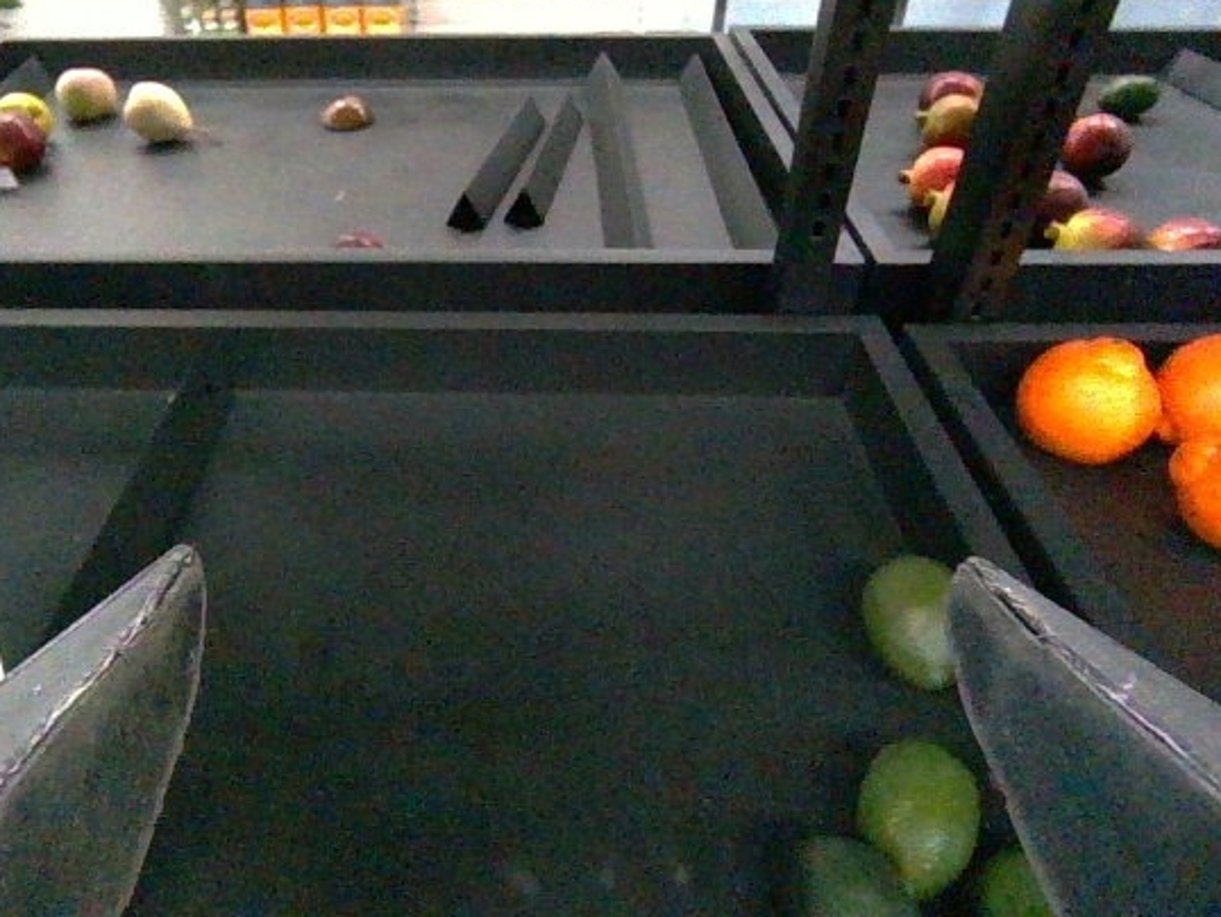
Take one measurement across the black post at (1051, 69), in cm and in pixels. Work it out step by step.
Physical size ≈ 6.5 cm
Endpoints: (998, 49), (1087, 83)
Size in pixels = √((1087 − 998)² + (83 − 49)²) = 95 px
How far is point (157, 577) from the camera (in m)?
0.088
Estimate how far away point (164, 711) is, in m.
0.088
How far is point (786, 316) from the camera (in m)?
0.793
